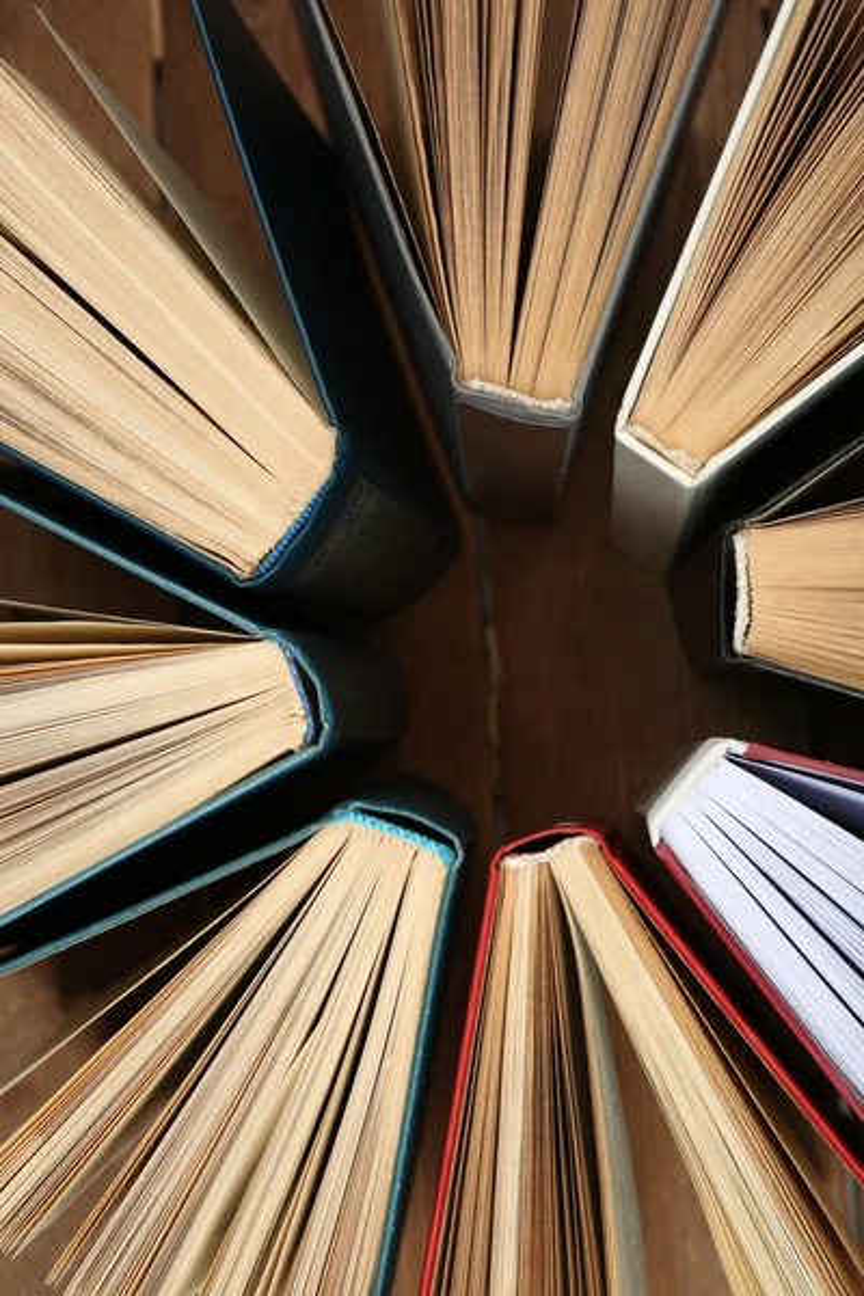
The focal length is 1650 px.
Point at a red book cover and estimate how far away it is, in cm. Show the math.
Location: (471, 1031)
Edge pixels: (420, 1294), (536, 832)
Size in pixels = sqrt((536 - 420)**2 + (1294 - 832)**2) = 476 px
Physical size ~ 12.5 cm
Depth = focal length * physical size / size in pixels = 1650 * 12.5 / 476 = 43.3 cm
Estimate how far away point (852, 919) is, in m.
0.406
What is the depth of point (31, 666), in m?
0.427
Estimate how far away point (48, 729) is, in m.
0.429
